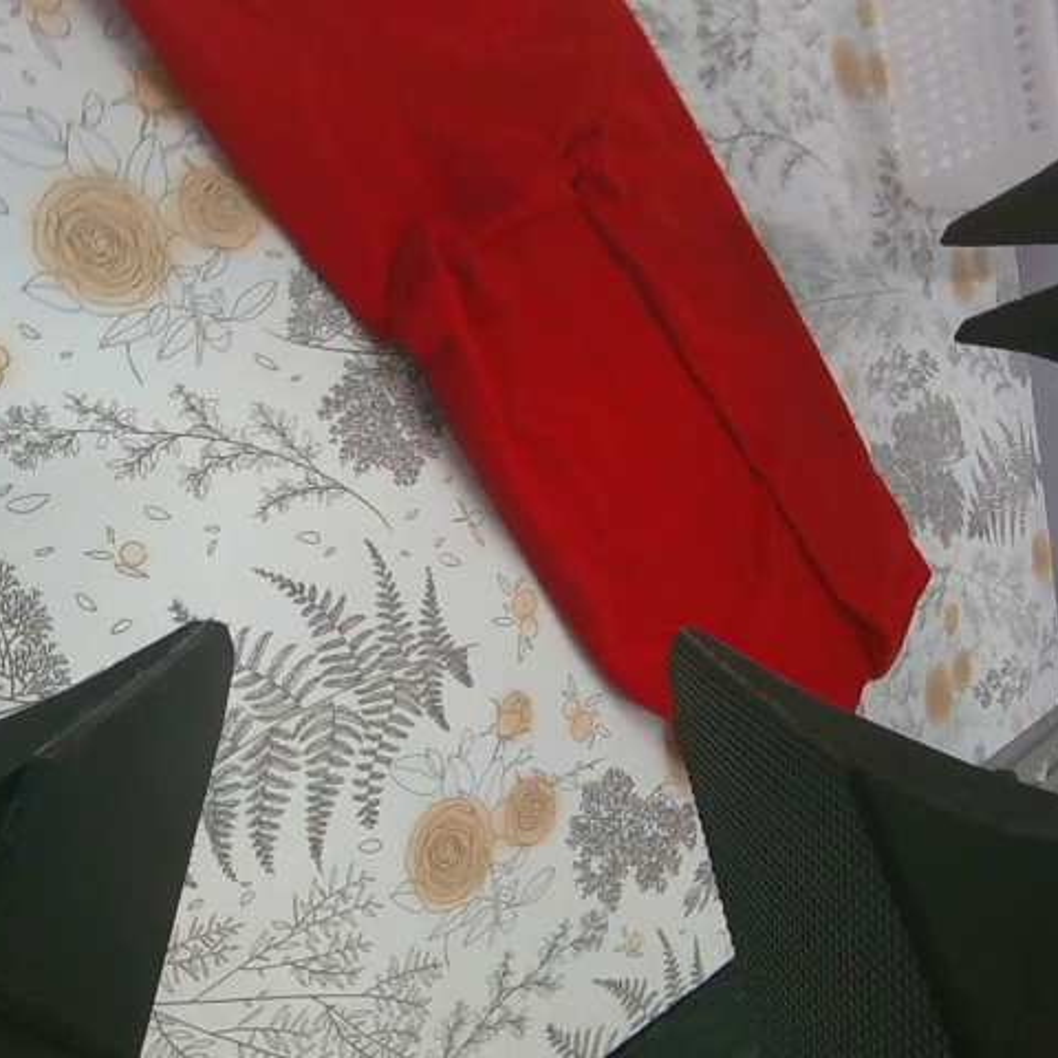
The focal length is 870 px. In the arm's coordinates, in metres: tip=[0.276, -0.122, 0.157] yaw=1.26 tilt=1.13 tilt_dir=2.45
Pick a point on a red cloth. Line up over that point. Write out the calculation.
Red cloth: at (494, 175)
Where the gripper would land: (156, 640)
Offset right in the picture ≈ 0.120 m
Offset up in the picture ≈ 0.183 m
Picture right, in the arm's axes = (cos(yaw), sin(yaw)) = (cos(1.26), sin(1.26)) = (0.306, 0.952)
Picture up, in the arm's axes = (-sin(yaw), cos(yaw)) = (-0.952, 0.306)
Move = offset right · picture right + offset up · picture up = 0.120 · (0.306, 0.952) + 0.183 · (-0.952, 0.306) = (-0.137, 0.170) m
New position = tip + move = (0.276, -0.122) + (-0.137, 0.170) = (0.139, 0.048) m
Distance to move = √((-0.137)² + 0.170²) = 0.218 m
Already lined up (within 0.02 m)? 0.218 ≥ 0.02, so no
